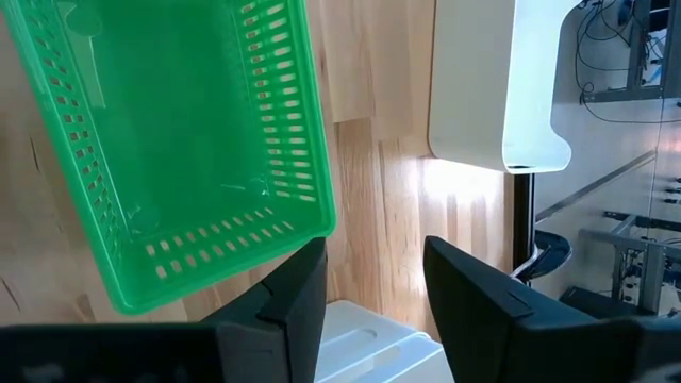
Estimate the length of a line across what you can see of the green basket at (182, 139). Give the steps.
True span: about 11.8 cm
Opposite edges: (60, 161), (313, 66)
Span in pixels = sqrt((313 - 60)^2 + (161 - 66)^2) = 270 px
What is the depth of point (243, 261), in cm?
17.3
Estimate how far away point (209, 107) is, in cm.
21.2
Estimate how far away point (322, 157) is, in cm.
19.6
